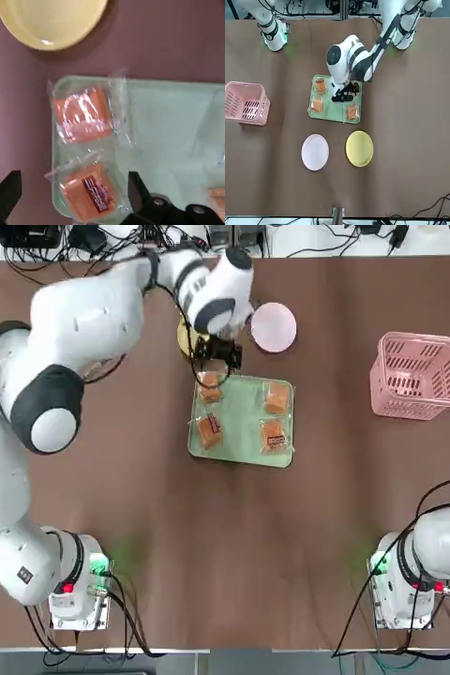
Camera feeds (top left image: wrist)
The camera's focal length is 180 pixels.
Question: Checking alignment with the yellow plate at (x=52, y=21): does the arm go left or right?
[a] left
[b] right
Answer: [a]

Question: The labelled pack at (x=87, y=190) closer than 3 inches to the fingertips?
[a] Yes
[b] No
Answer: [b]

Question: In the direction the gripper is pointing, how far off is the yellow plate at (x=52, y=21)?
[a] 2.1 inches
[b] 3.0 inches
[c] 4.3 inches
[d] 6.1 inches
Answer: [d]

